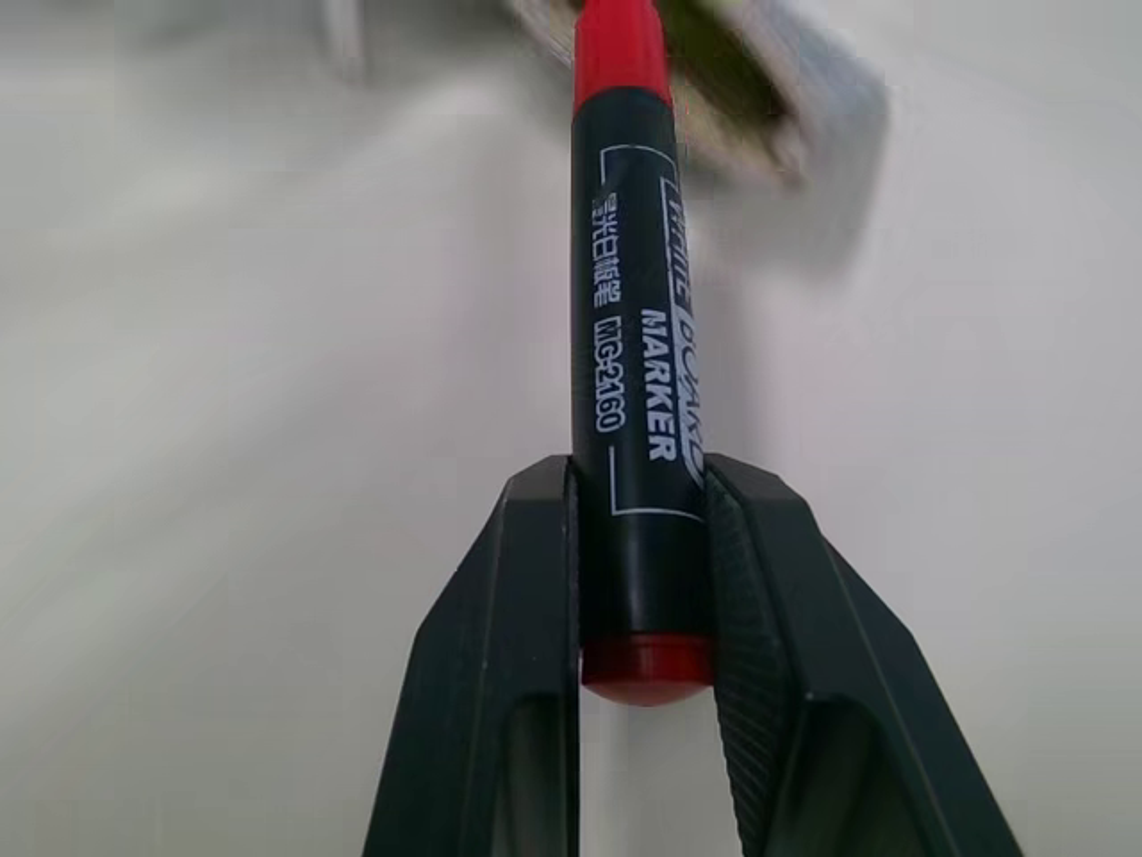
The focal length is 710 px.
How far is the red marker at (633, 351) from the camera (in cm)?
9.4
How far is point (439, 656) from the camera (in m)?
0.061
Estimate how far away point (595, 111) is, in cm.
11.4
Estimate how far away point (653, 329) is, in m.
0.094
